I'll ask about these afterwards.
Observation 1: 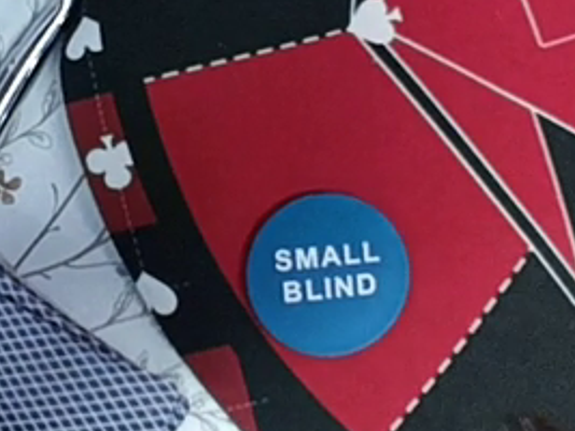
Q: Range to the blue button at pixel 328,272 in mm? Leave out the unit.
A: 220
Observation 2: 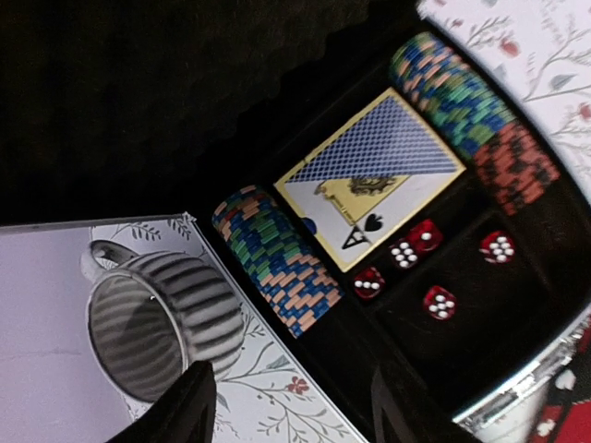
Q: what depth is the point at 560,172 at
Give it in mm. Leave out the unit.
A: 134
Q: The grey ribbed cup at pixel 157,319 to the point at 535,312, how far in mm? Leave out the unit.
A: 266
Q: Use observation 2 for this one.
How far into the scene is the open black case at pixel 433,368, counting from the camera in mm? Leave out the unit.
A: 173
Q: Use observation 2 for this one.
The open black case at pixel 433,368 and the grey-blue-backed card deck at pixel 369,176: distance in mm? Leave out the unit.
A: 129
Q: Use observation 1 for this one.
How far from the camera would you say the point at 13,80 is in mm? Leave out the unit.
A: 219
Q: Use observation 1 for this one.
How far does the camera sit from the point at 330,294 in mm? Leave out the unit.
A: 219
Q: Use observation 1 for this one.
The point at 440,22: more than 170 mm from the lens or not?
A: Yes
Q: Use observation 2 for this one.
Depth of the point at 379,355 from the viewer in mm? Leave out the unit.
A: 178
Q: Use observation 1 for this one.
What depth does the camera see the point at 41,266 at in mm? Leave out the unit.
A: 226
